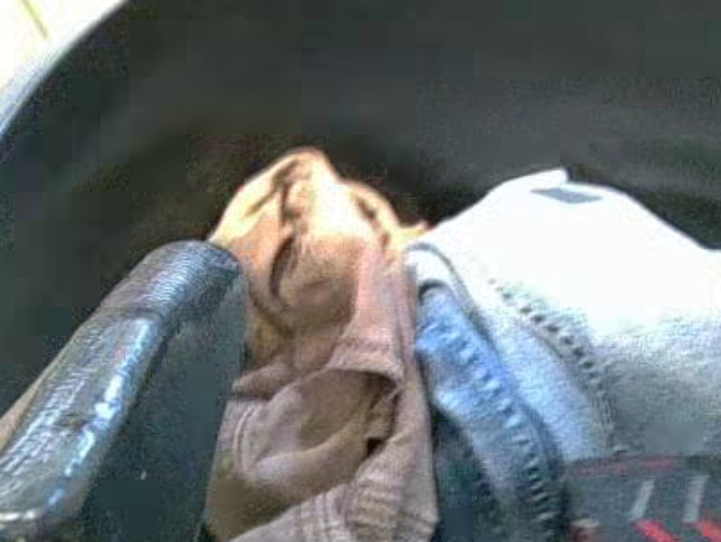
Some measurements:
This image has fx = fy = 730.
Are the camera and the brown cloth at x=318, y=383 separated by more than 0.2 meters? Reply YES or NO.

YES

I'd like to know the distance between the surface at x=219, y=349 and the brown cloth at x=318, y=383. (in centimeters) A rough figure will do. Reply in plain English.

Between the surface at x=219, y=349 and the brown cloth at x=318, y=383, the distance is 18 centimeters.

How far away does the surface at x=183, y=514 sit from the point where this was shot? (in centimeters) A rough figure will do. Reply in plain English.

The z-distance from the camera to the surface at x=183, y=514 is 8 centimeters.

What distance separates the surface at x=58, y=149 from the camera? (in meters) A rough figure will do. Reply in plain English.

The camera sees the surface at x=58, y=149 at a depth of 0.21 meters.

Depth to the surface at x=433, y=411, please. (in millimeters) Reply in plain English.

Measured from the camera, the surface at x=433, y=411 is 257 millimeters away.

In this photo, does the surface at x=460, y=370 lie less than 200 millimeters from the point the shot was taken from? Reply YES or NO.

NO

